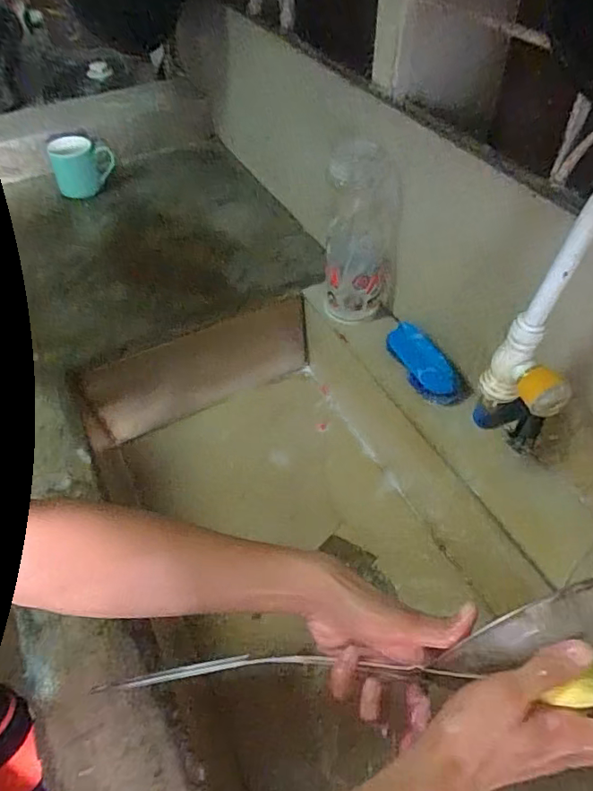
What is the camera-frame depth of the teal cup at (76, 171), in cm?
104.9
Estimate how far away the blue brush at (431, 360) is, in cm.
72.8
